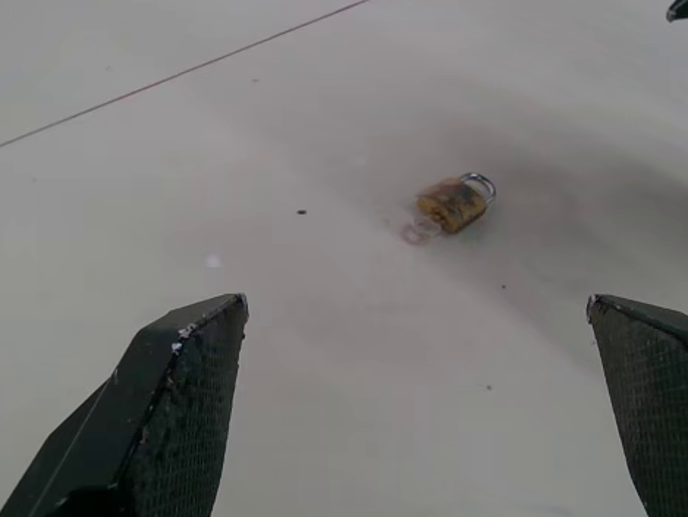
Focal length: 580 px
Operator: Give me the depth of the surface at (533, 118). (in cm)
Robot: 33.5cm.
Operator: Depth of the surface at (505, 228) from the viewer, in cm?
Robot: 26.2cm.
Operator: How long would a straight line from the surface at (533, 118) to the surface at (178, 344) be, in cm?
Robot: 30.7cm.
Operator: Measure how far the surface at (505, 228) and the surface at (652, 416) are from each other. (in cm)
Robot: 19.0cm.
